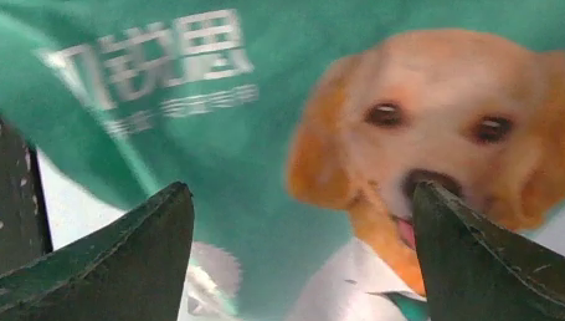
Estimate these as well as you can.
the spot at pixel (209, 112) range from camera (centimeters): 16.0
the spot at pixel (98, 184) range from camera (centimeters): 17.1
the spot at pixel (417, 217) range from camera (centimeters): 13.9
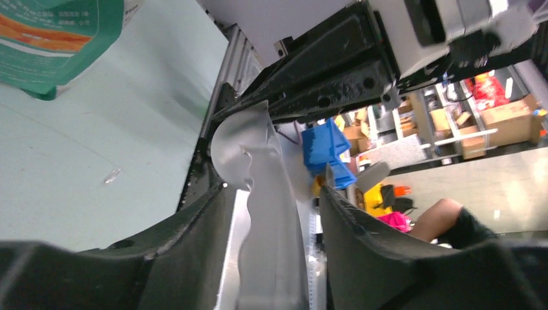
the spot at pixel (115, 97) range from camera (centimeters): 38.9
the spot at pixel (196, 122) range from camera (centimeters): 52.2
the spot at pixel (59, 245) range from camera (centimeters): 29.4
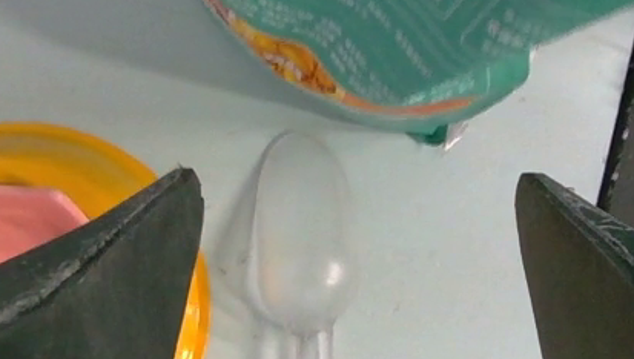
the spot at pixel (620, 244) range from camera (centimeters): 9.8
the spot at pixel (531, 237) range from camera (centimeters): 13.5
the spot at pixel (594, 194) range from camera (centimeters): 45.0
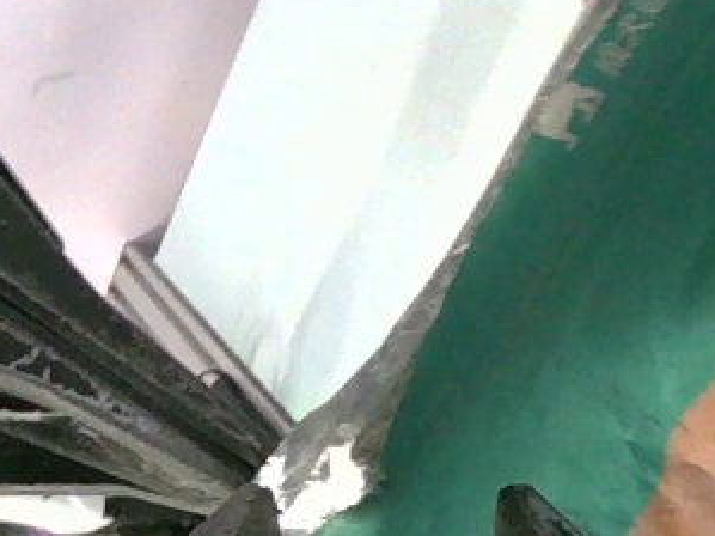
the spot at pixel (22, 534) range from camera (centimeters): 101.4
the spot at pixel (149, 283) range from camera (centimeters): 90.7
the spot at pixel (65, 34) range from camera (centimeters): 83.3
